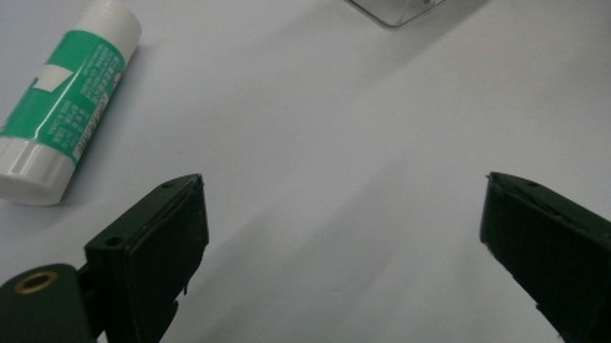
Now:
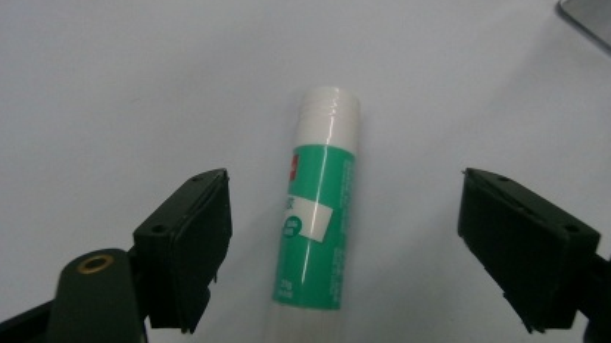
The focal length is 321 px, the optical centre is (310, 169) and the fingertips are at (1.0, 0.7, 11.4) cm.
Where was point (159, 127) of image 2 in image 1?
out of view
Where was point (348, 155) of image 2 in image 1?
[106, 43]
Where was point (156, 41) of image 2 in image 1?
out of view
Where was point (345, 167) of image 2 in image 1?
[99, 49]
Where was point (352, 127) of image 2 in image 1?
[120, 29]
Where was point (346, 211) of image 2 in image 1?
[93, 82]
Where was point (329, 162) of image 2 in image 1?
[82, 42]
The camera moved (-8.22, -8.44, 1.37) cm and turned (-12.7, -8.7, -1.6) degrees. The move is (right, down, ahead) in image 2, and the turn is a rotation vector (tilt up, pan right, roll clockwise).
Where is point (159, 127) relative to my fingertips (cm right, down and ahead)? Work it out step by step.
Same point in image 1: out of view, so can't triangulate
Estimated depth ≈ 15.2 cm
Right of the camera = (x − centre x) × depth ÷ focal length = (159 − 310) × 15.2 ÷ 321 = -7.2 cm
Down from the camera = (y − centre y) × depth ÷ focal length = (127 − 169) × 15.2 ÷ 321 = -2.0 cm
Offset = (right, down, depth) − fingertips = (-7.2, -2.0, 15.2) − (1.0, 0.7, 11.4) = (-8.2, -2.7, 3.8) cm
If I closed now, would that point be between the fingertips? no
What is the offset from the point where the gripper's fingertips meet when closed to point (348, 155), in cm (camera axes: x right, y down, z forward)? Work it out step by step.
Same point in image 1: (106, 43)
Lens distortion: small
Without the rotation = (106, 43) rotated by (12.7, 8.7, 1.6) degrees = (154, -39)
Shift in x = 154 − 348 = -194 px
Pixels from centre = 154 − 310 = -156 px
Depth = (focal length × move right − pixels from centre × move ahead) ÷ shift = (321 × (-8.22) − (-156) × 1.37) ÷ (-194) = (-2638.62 − (-213.72)) ÷ (-194) = -2424.9 ÷ (-194) = 12.5 cm
Right of the camera = (x − centre x) × depth ÷ focal length = (348 − 310) × 12.5 ÷ 321 = 1.5 cm
Down from the camera = (y − centre y) × depth ÷ focal length = (155 − 169) × 12.5 ÷ 321 = -0.5 cm
Offset = (right, down, depth) − fingertips = (1.5, -0.5, 12.5) − (1.0, 0.7, 11.4) = (0.5, -1.2, 1.1) cm
If I closed now, would that point be between the fingertips? maybe
